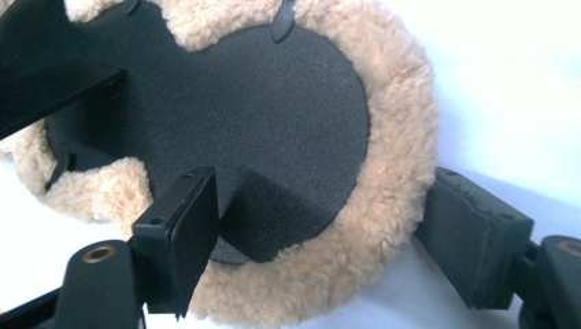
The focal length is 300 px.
1. What's the depth to the spot at pixel x=108, y=198 in mm? Leave out the unit.
107
2. What's the range from the camera to the spot at pixel x=299, y=41 in mm? Leave out the unit.
96
3. between the spot at pixel x=318, y=128 and the spot at pixel x=507, y=15 which is further from camera
spot at pixel x=507, y=15
